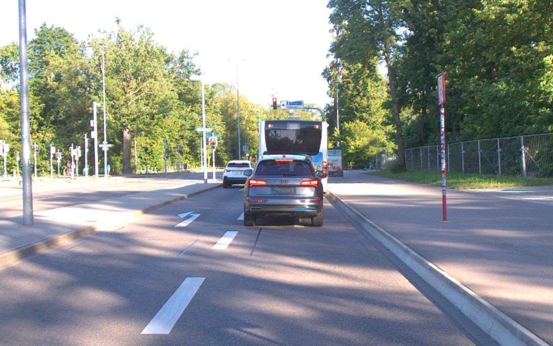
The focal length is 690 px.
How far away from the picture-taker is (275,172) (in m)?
15.8

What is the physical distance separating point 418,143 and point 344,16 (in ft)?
54.3

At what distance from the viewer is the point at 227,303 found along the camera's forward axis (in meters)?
7.65

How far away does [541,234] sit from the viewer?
1173cm

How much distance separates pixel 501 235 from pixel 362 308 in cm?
543

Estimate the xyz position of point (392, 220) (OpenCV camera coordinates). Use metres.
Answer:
(2.61, 1.03, 15.49)

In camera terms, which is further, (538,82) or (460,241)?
(538,82)

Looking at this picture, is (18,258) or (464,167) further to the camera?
(464,167)

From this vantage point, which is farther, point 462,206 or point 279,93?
point 279,93

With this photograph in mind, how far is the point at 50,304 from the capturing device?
24.3 ft

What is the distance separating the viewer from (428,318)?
6.91 m

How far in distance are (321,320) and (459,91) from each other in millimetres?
44697

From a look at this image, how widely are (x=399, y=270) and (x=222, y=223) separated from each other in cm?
788

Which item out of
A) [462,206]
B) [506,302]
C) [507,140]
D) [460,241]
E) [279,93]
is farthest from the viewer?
[279,93]

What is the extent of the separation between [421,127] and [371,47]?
15.5m

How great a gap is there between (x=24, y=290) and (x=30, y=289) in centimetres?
6

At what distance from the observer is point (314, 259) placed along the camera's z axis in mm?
10874

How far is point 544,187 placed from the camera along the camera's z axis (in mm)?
25518

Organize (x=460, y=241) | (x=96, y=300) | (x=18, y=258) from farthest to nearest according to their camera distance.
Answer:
(x=460, y=241)
(x=18, y=258)
(x=96, y=300)

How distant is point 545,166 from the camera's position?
2952 centimetres

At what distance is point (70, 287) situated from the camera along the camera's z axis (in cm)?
844

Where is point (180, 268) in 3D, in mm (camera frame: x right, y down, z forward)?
(-1378, 1310, 10010)

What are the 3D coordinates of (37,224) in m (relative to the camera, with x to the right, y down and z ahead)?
(-5.12, 1.06, 14.98)
